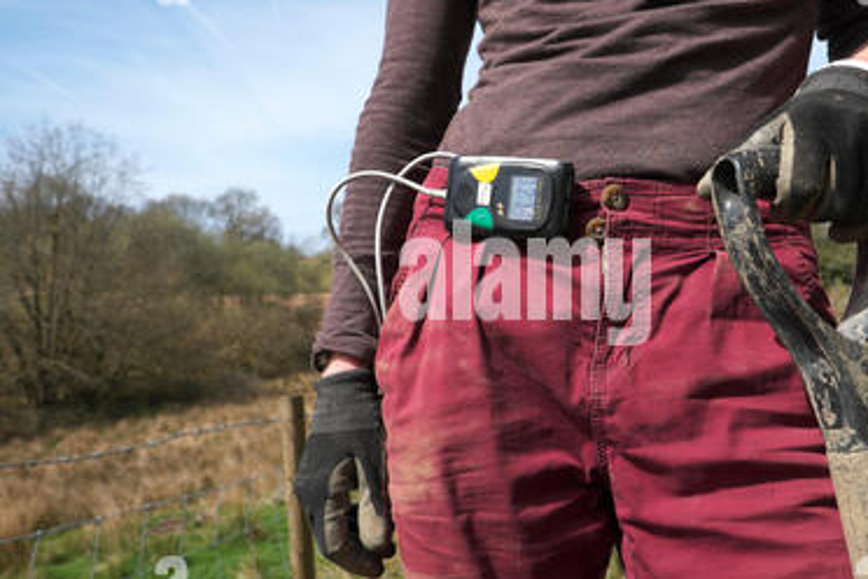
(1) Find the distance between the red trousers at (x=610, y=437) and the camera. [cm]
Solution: It's 71.9cm away.
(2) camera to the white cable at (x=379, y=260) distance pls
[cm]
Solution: Approximately 90.1cm.
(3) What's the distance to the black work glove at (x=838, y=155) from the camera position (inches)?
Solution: It's 26.4in away.
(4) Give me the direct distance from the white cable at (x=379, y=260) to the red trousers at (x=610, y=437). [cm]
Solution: I get 30.6cm.
